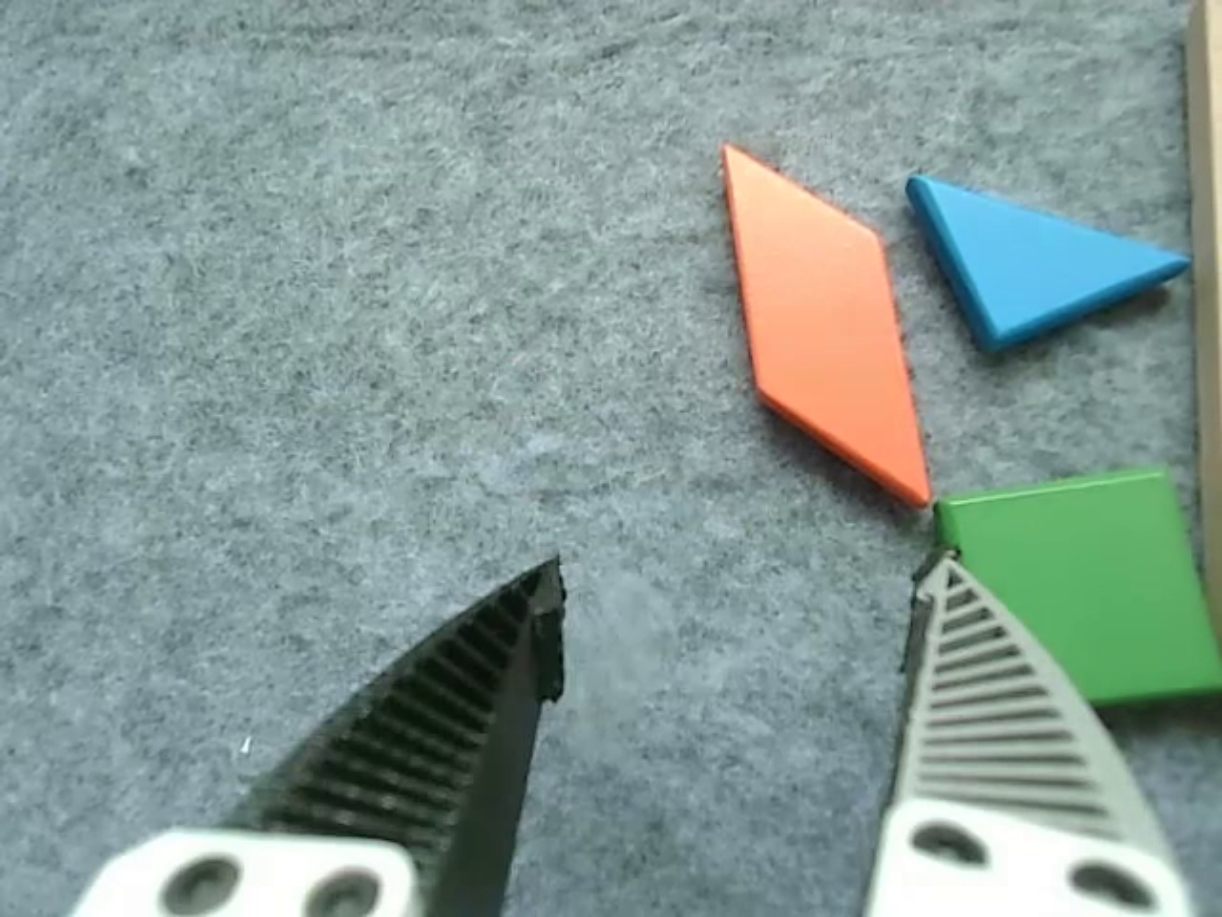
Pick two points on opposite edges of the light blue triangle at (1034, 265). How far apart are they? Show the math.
True span ≈ 2.3 cm
Edge pixels: (1010, 346), (1051, 214)
Span in pixels = √((1051 - 1010)² + (346 - 214)²) = 138 px
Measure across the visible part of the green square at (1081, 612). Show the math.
True span ≈ 3.4 cm
Edge pixels: (1061, 480), (1095, 703)
Span in pixels = √((1095 - 1061)² + (703 - 480)²) = 226 px
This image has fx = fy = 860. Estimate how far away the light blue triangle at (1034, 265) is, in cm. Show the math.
Distance from the camera = focal length · true span / span in pixels = 860 · 2.3 / 138 = 14.3 cm
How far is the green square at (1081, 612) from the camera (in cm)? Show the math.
Distance from the camera = focal length · true span / span in pixels = 860 · 3.4 / 226 = 12.9 cm
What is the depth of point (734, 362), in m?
0.160
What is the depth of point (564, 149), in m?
0.175
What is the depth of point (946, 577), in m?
0.115
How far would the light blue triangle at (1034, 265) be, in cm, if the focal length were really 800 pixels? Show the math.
Distance from the camera = focal length · true span / span in pixels = 800 · 2.3 / 138 = 13.3 cm
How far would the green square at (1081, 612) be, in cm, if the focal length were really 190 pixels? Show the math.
Distance from the camera = focal length · true span / span in pixels = 190 · 3.4 / 226 = 2.9 cm
